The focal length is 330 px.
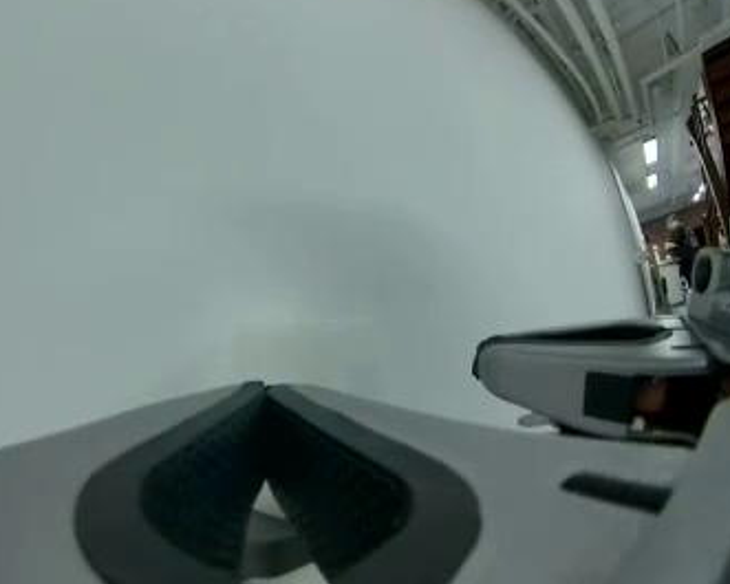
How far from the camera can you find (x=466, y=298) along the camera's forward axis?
431 millimetres

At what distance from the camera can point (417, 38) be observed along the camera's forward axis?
0.49 metres

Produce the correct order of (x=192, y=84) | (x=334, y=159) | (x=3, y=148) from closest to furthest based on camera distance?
(x=3, y=148)
(x=192, y=84)
(x=334, y=159)

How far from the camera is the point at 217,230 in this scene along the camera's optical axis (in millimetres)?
217

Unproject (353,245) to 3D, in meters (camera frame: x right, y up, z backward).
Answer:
(-0.009, 0.042, -0.307)

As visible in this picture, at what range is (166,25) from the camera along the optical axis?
7.61 inches

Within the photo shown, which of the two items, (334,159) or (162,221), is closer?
(162,221)

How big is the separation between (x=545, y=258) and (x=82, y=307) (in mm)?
727

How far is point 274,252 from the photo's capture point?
9.81 inches

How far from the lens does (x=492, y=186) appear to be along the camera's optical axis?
54.4 centimetres

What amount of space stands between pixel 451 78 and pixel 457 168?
0.675 feet

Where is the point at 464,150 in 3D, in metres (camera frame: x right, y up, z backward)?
(0.163, 0.212, -0.499)

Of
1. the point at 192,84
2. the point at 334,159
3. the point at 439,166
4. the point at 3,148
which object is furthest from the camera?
the point at 439,166

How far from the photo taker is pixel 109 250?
16.5 cm

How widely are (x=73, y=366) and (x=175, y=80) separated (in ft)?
0.75

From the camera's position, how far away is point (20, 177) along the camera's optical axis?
124 millimetres

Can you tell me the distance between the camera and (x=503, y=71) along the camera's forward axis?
739 mm

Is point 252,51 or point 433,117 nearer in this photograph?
point 252,51

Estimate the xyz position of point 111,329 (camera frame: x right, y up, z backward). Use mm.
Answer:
(-149, -29, -164)

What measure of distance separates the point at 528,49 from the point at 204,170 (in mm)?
1330

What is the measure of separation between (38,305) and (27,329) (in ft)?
0.05

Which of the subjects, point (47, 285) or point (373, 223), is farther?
point (373, 223)

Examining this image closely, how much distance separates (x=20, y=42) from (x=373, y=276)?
0.36m
